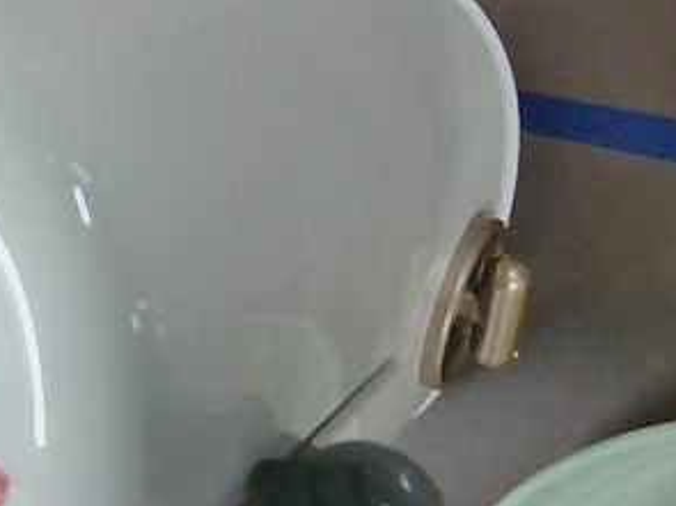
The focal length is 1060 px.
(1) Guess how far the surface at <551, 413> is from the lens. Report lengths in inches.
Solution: 11.0 in.
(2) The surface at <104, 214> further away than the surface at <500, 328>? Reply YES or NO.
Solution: NO.
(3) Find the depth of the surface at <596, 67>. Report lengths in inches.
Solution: 9.8 in.
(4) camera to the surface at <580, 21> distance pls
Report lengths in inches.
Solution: 9.7 in.
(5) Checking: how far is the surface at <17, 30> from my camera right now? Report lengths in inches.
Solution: 5.2 in.
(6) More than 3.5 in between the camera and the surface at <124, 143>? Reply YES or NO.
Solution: YES.
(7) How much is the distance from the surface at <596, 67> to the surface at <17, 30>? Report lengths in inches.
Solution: 6.0 in.
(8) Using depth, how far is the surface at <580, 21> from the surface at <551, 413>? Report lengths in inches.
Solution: 3.9 in.
